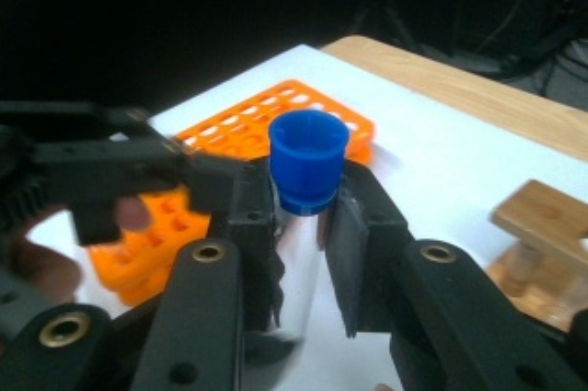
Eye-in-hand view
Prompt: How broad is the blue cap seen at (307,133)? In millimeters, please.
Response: 12 millimeters

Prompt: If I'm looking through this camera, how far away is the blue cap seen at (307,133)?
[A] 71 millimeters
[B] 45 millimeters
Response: A

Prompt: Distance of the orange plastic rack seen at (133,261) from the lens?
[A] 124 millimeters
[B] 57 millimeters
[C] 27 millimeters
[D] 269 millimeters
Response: D

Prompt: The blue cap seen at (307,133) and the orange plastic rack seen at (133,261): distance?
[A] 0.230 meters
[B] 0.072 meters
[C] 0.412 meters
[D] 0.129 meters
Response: A

